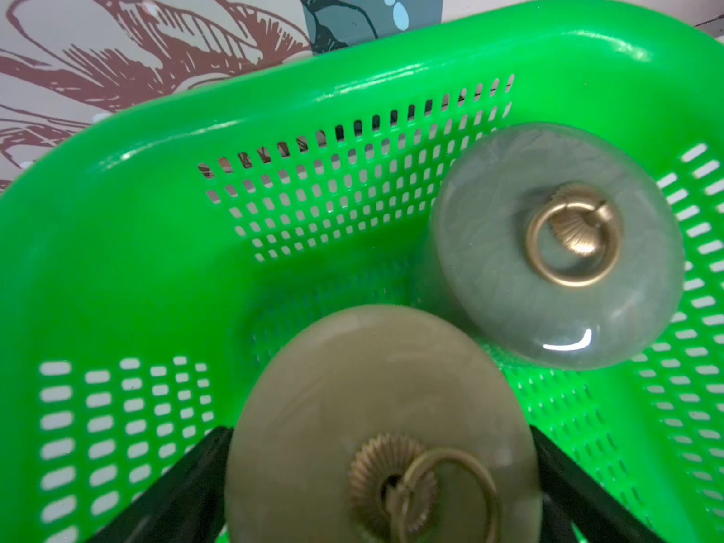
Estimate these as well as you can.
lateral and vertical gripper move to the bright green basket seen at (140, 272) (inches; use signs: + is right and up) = -4, +1
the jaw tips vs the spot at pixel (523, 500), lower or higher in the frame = higher
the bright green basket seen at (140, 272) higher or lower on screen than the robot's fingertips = higher
